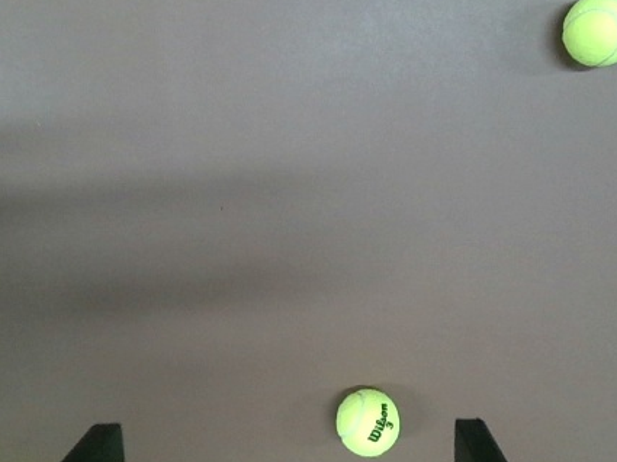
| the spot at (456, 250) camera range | 58.8cm. |
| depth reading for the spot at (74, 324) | 61.7cm. |
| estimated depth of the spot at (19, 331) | 62.1cm. |
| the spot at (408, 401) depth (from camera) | 63.2cm. |
